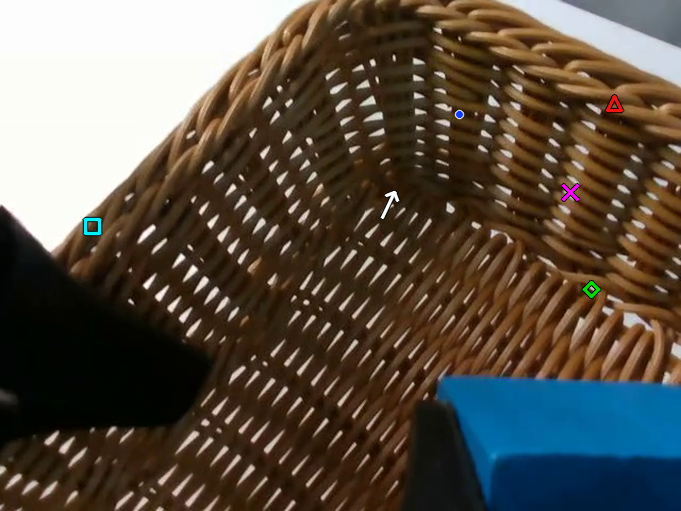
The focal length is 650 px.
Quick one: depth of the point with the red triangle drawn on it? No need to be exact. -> 18 centimetres.
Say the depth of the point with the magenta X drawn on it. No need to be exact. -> 20 centimetres.
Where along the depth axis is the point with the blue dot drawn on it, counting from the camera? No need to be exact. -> 21 centimetres.
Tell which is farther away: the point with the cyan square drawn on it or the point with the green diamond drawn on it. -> The point with the green diamond drawn on it.
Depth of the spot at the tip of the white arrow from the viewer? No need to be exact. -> 24 centimetres.
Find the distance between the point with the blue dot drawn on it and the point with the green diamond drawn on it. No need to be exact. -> 8 centimetres.
